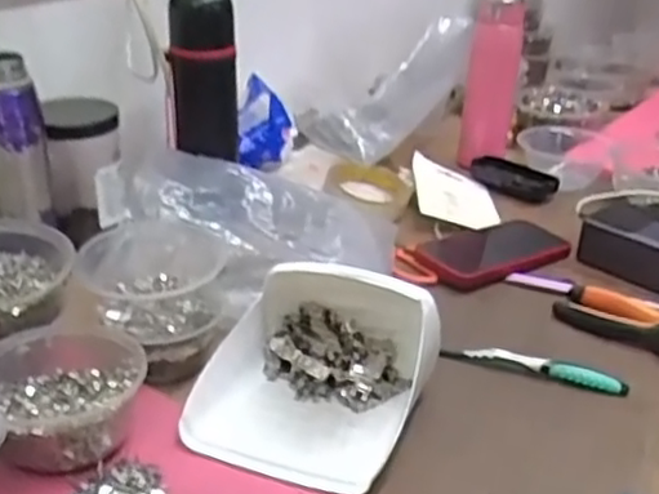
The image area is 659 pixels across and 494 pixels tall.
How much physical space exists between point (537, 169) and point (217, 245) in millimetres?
481

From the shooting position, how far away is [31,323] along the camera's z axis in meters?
0.603

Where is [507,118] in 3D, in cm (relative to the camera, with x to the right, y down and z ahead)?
(25.7, -18.6, 121.2)

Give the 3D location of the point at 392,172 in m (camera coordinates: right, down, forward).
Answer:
(0.074, -0.088, 0.988)

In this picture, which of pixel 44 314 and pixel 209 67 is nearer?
pixel 44 314

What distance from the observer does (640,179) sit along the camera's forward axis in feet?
3.097

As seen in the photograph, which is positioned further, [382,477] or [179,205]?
[179,205]

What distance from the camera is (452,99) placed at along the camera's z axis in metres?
1.254

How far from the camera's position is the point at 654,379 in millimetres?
681

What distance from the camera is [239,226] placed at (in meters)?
0.757

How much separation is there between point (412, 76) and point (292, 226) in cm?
38.4

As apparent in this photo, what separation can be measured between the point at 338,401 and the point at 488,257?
35.0 centimetres

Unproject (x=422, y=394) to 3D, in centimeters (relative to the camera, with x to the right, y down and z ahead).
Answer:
(7.2, 11.4, 64.2)

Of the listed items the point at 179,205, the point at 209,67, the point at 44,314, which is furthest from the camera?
the point at 209,67

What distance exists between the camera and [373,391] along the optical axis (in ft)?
2.064

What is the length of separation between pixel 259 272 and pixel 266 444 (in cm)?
23.2

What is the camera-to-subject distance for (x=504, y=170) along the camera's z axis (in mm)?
1031

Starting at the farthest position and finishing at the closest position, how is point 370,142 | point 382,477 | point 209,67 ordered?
point 370,142, point 209,67, point 382,477

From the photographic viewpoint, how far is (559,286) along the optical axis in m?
0.802

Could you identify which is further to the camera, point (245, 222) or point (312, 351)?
point (245, 222)

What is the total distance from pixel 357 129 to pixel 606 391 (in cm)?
45.6

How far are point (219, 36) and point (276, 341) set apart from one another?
1.078ft

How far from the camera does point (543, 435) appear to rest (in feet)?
2.022
